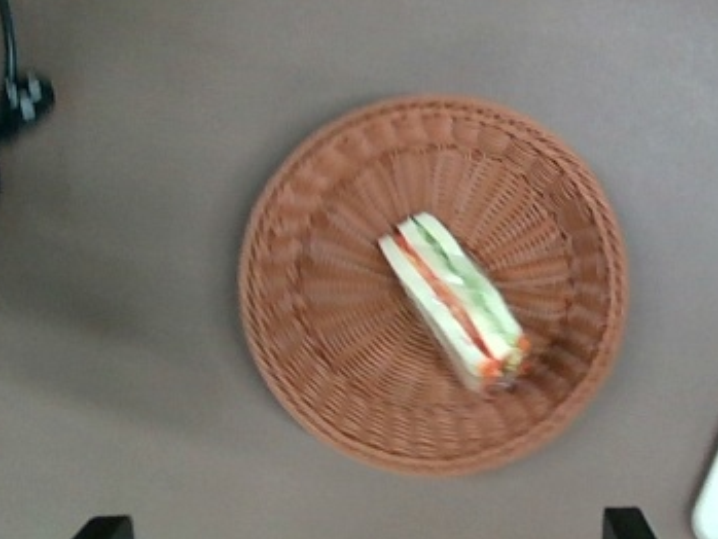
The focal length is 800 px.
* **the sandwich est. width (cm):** 5.2
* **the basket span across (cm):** 29.4
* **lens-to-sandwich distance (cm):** 56.1
